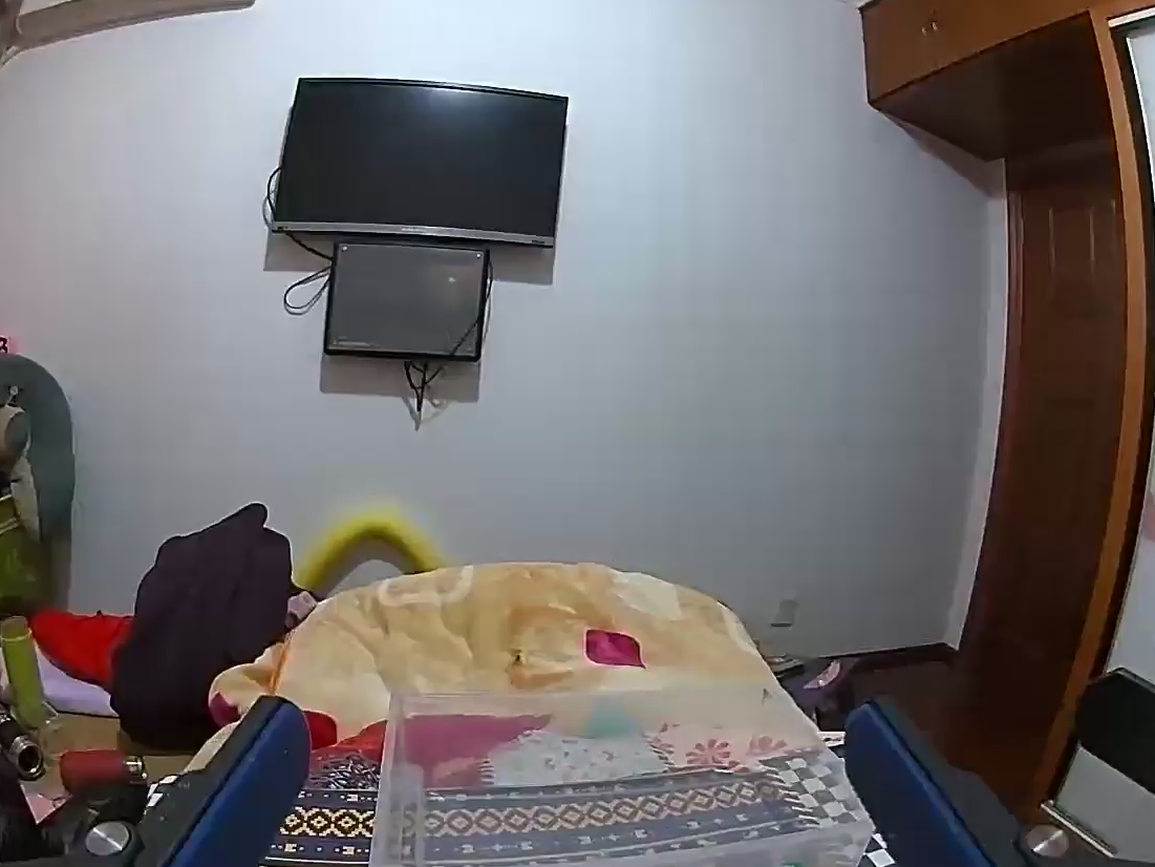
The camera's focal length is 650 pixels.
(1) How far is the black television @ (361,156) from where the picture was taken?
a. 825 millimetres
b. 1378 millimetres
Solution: b
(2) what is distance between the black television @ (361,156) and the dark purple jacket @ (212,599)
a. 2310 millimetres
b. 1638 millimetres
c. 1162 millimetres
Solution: c
